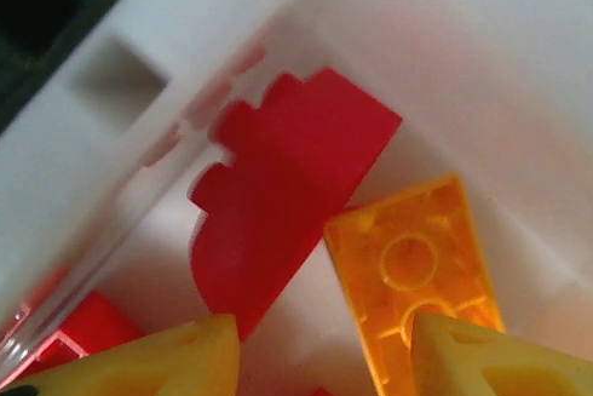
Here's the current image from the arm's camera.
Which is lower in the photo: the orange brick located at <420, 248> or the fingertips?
The fingertips.

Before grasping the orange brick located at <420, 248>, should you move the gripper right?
Yes.

